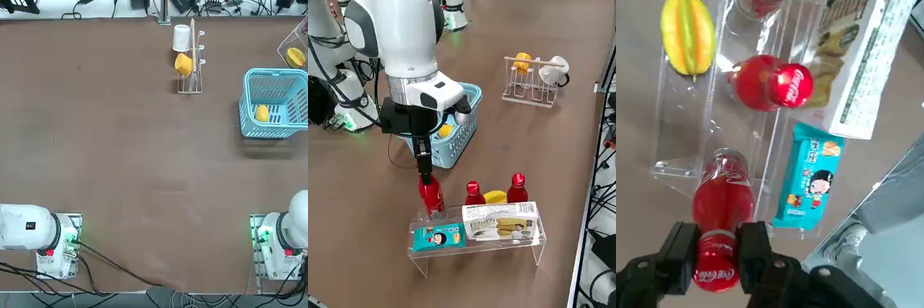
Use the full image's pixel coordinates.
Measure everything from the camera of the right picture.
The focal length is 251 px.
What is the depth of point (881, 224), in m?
1.10
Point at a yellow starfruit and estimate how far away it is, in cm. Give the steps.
Pixel: (687, 36)
Edge pixels: (662, 39), (715, 39)
Span in the image = 715 - 662 = 53 px
Real span: about 7.0 cm
Depth = focal length * real span / span in the image = 251 * 7.0 / 53 = 33.2 cm
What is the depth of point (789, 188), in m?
0.27
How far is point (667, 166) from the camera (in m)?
0.43
